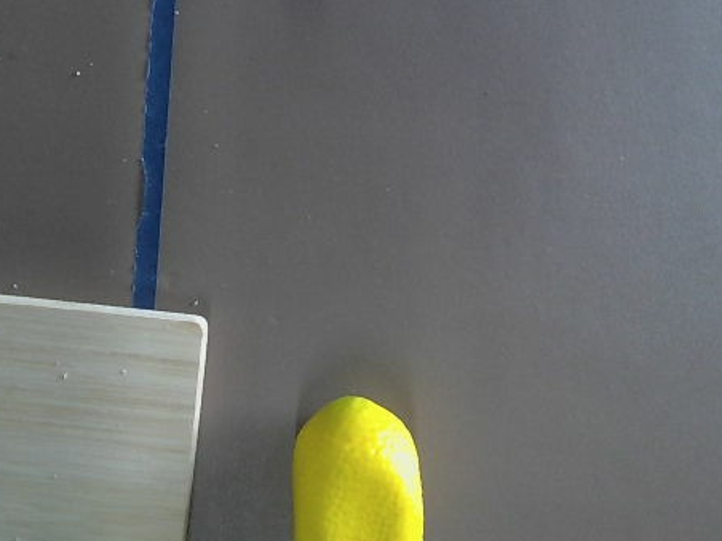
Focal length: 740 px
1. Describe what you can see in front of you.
A yellow lemon sits on a grey surface beside the corner of a light wood-grain board, with a strip of blue tape running up from the board.
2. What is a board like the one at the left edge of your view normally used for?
Chopping or preparing food
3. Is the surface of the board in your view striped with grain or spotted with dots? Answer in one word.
Grain
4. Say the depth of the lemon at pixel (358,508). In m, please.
Approximately 0.290 meters
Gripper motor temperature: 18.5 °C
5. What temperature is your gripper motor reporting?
18.5 °C
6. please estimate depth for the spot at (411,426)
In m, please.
Approximately 0.335 meters
